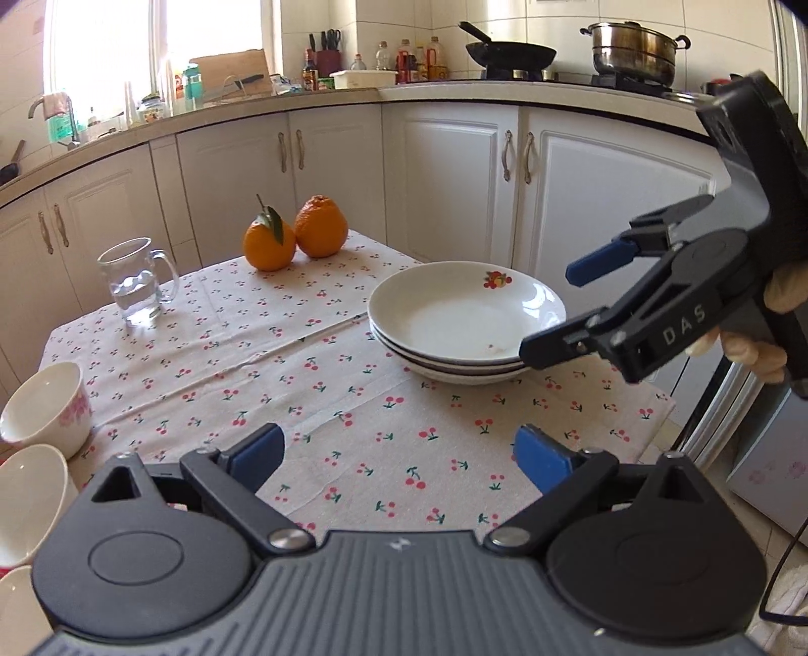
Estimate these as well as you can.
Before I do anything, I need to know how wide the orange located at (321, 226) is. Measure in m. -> Approximately 0.076 m.
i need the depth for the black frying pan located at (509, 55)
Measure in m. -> It's 0.903 m away.
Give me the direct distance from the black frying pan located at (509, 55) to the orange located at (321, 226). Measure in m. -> Estimated: 0.946 m.
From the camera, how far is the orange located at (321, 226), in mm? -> Close to 518 mm.
